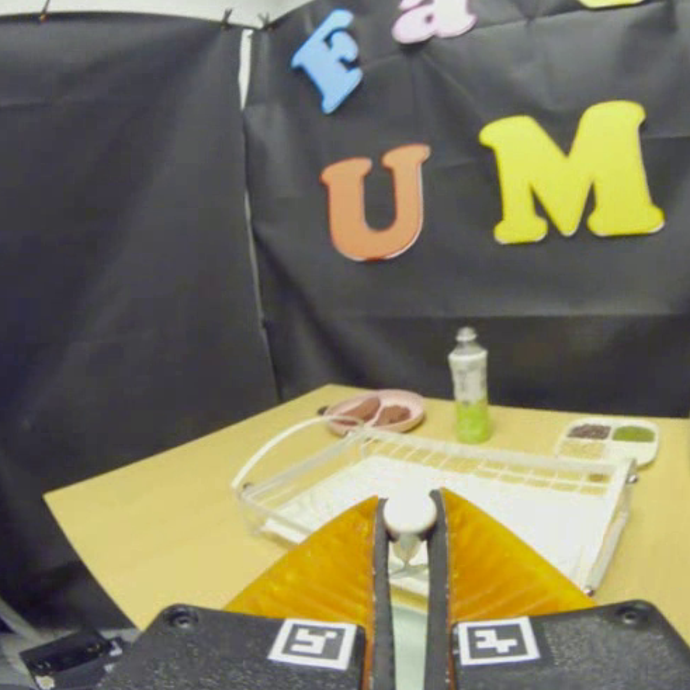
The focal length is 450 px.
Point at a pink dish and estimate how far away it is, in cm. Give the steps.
Location: (373, 412)
Endpoints: (319, 414), (424, 409)
Apparent size = √((424 - 319)² + (414 - 409)²) = 105 px
True size ≈ 20.3 cm
Distance = focal length · true size / apparent size = 450 · 20.3 / 105 = 87.0 cm
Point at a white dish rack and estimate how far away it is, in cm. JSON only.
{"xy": [485, 485], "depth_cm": 54.2}
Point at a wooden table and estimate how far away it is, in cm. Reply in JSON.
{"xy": [162, 534], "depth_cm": 43.6}
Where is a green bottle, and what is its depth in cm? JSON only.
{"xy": [468, 385], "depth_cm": 72.3}
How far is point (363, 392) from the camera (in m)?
1.041
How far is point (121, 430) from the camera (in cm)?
92.2
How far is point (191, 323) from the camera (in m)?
1.077
